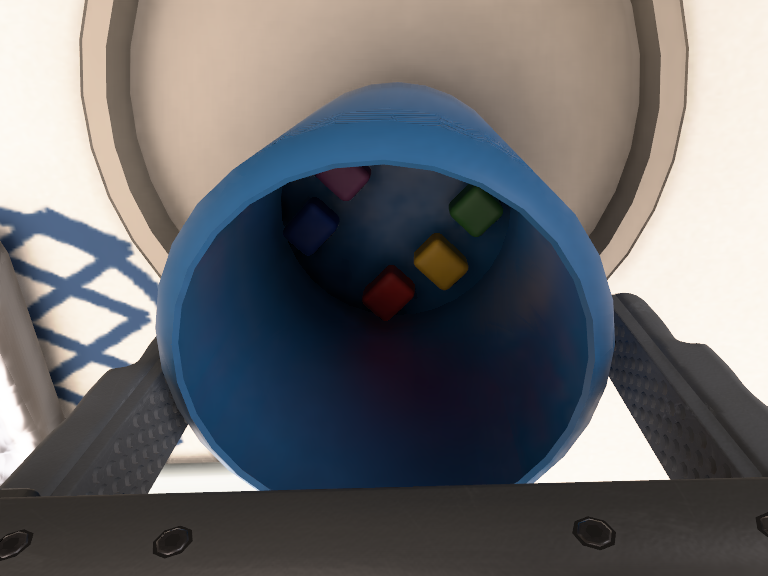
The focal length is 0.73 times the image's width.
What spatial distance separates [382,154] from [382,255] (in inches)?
5.66

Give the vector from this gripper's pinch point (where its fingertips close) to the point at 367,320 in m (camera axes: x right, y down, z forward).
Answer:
(-0.012, 0.001, 0.089)

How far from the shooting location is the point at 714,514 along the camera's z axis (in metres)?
0.067

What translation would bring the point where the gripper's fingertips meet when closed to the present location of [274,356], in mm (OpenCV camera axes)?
(-42, 9, 26)

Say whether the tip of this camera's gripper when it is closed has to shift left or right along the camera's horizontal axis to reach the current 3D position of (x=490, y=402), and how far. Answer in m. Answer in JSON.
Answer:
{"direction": "right", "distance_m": 0.028}

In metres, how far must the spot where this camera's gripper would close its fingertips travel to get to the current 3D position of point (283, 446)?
0.046

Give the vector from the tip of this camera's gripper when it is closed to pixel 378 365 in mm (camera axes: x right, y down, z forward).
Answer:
(-7, 16, 56)

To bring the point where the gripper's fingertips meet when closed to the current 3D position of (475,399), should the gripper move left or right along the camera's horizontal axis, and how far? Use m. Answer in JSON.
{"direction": "right", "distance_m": 0.025}

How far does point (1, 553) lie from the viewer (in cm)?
6.9

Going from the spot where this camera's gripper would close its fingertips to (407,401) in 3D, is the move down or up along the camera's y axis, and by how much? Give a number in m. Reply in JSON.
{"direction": "down", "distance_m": 0.026}

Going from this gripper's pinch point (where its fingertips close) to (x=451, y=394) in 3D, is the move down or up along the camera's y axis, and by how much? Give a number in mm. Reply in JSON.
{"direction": "down", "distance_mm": 23}

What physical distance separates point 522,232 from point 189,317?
0.127 m

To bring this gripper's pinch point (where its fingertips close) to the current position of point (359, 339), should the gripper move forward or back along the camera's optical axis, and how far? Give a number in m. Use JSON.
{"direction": "forward", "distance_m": 0.071}

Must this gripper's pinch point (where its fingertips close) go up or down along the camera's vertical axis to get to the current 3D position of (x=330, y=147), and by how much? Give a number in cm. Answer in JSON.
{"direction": "up", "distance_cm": 4.0}

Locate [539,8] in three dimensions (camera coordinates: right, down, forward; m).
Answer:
(0.058, -0.104, 0.211)

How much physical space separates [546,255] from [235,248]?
0.097 m

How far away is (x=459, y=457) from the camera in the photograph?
16.3cm

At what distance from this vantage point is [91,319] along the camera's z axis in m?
0.276

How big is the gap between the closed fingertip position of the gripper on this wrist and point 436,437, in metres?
0.037

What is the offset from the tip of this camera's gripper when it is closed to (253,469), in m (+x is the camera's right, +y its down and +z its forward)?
(-0.039, 0.033, -0.017)
